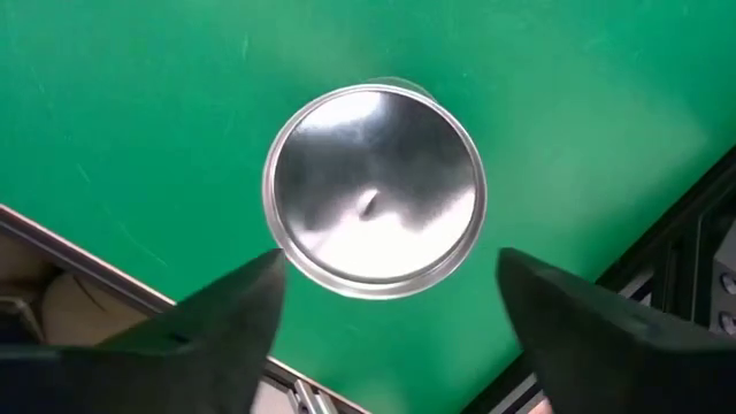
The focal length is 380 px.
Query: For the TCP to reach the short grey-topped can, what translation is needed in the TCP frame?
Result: left: 0.8 centimetres, up: 2.2 centimetres, forward: 1.9 centimetres
